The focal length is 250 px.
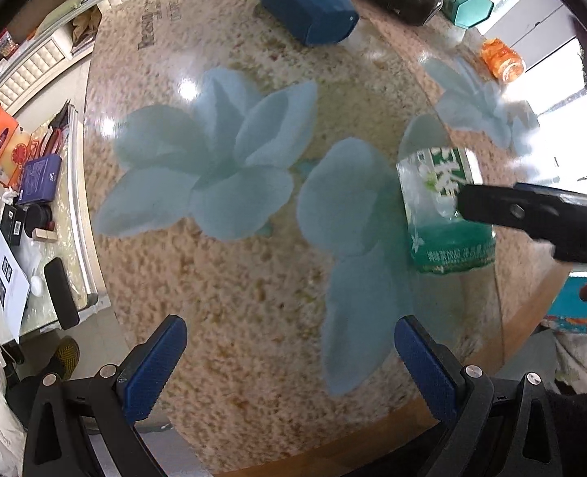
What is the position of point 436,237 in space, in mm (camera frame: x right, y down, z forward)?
(89, -1, 138)

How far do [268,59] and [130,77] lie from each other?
13.5 cm

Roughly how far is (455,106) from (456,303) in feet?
0.687

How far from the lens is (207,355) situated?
15.4 centimetres

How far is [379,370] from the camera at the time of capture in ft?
0.553

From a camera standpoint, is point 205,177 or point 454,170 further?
point 205,177

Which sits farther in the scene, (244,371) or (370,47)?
(370,47)

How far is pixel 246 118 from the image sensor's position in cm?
17.3

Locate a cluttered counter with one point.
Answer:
(35, 219)

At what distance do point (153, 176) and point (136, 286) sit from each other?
0.081 m

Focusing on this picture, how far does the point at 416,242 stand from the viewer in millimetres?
151

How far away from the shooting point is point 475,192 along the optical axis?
0.329 feet

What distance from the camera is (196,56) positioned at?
0.569 ft

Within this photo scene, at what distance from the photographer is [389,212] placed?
0.181 meters

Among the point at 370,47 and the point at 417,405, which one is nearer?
the point at 417,405

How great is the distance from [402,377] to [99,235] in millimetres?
269

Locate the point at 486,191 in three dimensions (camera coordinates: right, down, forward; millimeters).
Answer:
(93, -24, 93)

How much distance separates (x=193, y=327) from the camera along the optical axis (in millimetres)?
155
